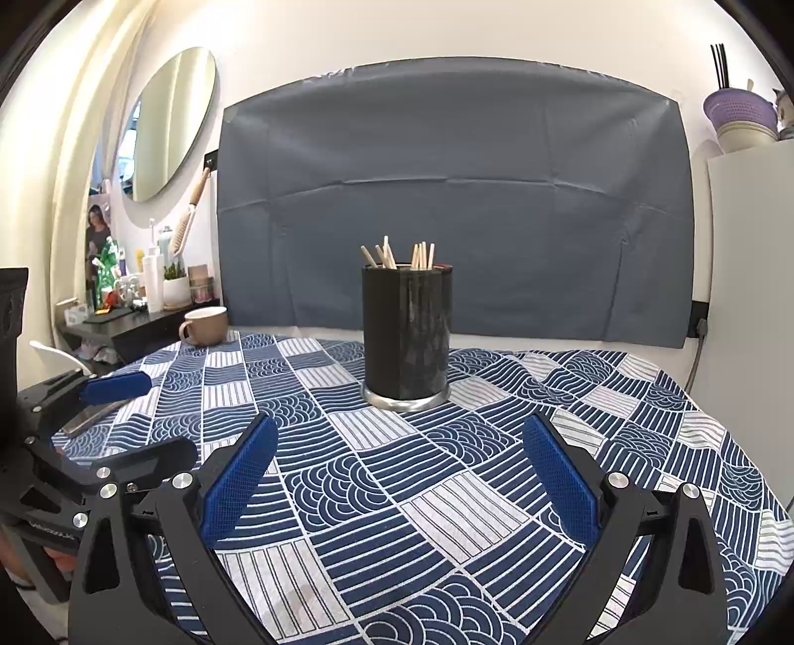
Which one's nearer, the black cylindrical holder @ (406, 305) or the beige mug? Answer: The black cylindrical holder
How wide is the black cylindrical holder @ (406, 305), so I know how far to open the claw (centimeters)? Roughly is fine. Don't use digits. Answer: Ten centimetres
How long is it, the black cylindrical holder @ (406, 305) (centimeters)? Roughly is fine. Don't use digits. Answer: Sixteen centimetres
